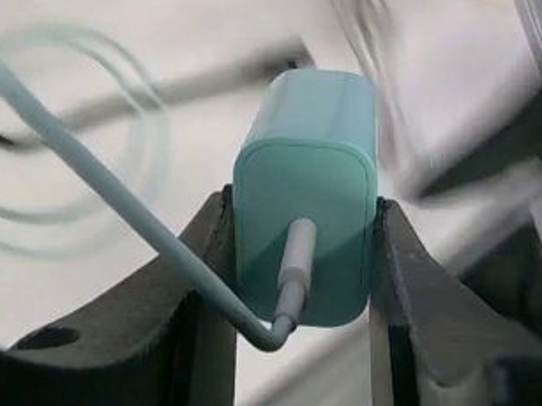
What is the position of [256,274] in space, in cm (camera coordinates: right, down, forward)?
(-0.3, 1.4, 14.6)

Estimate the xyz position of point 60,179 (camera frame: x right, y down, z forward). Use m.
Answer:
(-0.133, -0.016, 0.457)

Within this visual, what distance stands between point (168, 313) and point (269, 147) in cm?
5.4

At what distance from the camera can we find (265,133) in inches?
5.39

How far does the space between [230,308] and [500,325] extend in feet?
0.13

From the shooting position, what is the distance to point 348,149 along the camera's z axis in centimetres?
13.4

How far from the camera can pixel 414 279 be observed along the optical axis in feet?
0.32

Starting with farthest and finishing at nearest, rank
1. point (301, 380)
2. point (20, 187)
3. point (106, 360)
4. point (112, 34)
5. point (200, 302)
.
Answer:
point (301, 380)
point (112, 34)
point (20, 187)
point (200, 302)
point (106, 360)

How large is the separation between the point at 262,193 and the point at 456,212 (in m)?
0.54

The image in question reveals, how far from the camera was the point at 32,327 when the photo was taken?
1.472 feet

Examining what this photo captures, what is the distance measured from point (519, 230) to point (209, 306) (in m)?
0.64

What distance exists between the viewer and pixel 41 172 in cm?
45.0

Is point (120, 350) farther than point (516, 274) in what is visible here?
No

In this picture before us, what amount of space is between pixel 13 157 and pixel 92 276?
9.1 centimetres

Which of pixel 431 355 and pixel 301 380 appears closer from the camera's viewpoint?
pixel 431 355

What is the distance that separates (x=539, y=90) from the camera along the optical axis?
0.775ft

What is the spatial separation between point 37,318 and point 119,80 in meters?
0.16

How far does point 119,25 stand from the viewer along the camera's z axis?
0.48 meters

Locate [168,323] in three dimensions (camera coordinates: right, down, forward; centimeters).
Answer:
(-1.2, 1.4, 8.6)

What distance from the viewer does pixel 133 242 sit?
48.3cm

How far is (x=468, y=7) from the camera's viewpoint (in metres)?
0.67

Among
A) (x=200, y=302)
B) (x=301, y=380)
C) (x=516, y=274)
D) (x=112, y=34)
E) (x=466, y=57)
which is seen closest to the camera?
(x=200, y=302)
